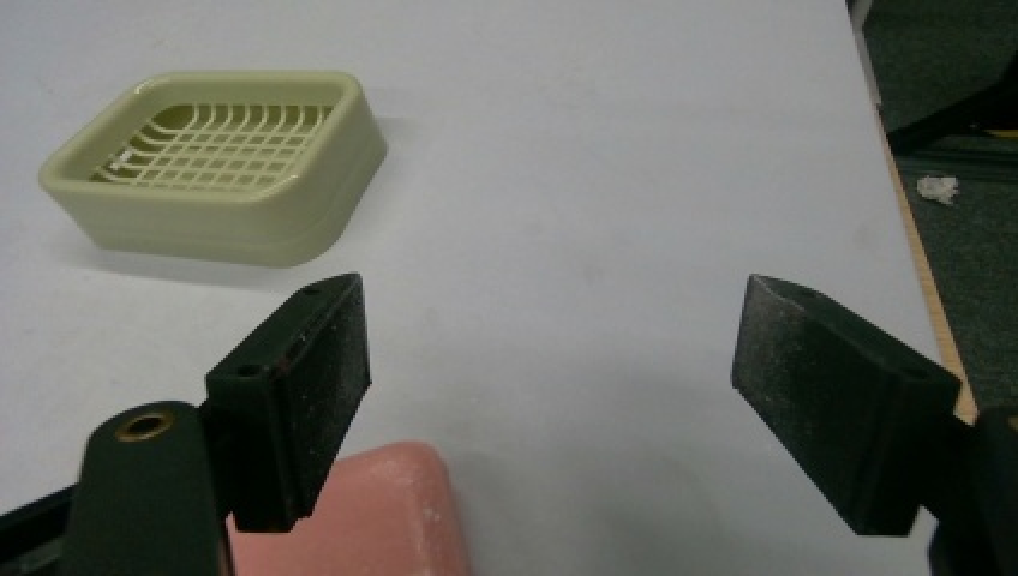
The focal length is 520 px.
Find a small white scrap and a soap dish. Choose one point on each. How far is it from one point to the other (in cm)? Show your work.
Small white scrap: pixel (937, 186), depth ≈ 97.2 cm
Soap dish: pixel (217, 171), depth ≈ 21.9 cm
Offset across the image ≈ 94.0 cm
Depth offset = 97.2 − 21.9 = 75.3 cm
Total distance = √(offset across the image² + depth offset²) = √(94.0² + 75.3²) = 120.4 cm
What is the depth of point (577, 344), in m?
0.165
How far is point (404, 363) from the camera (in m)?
0.169
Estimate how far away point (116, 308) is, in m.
0.201
